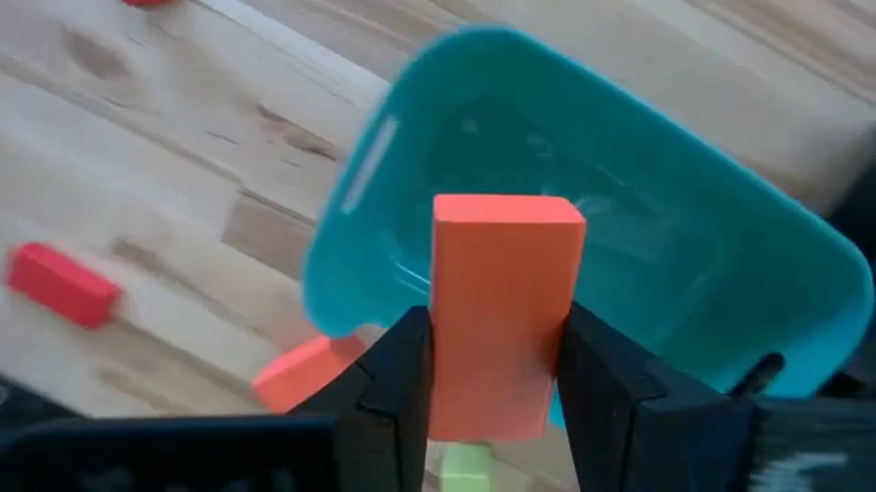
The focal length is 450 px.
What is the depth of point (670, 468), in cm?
5.5
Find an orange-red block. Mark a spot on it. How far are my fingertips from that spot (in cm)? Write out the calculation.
Where the fingertips would meet: at (488, 322), depth ≈ 10.9 cm
Orange-red block: at (509, 238), depth ≈ 8.4 cm
Ahead = object depth − fingertip depth = 8.4 − 10.9 = -2.5 cm
Right of the fingertips ≈ 0.2 cm
Down from the fingertips ≈ -2.0 cm
Distance = √(ahead² + right² + down²) = √((-2.5)² + 0.2² + (-2.0)²) = 3.2 cm
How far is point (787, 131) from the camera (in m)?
0.22
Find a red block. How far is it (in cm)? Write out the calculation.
Position in the image: (71, 289)
Opposite edges: (48, 307), (74, 262)
Apparent size = √((74 − 48)² + (307 − 262)²) = 52 px
Actual size ≈ 3.4 cm
Depth = focal length × actual size ÷ apparent size = 450 × 3.4 ÷ 52 = 29.4 cm
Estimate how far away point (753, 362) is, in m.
0.23
